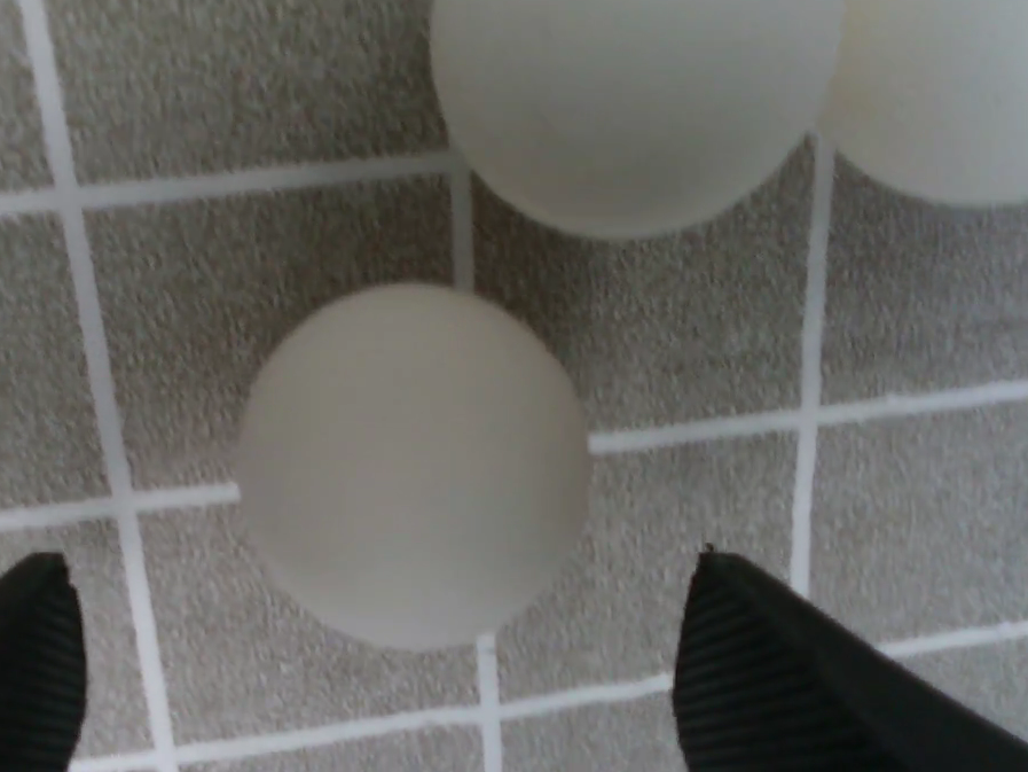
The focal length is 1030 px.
**Question:** Confirm or deny: the white table tennis ball at x=415, y=460 is wider than 0.7 inches.
A) Yes
B) No
**Answer:** A) Yes

**Question:** Let me know the depth of the white table tennis ball at x=415, y=460.
A) 4.2 inches
B) 2.4 inches
**Answer:** A) 4.2 inches

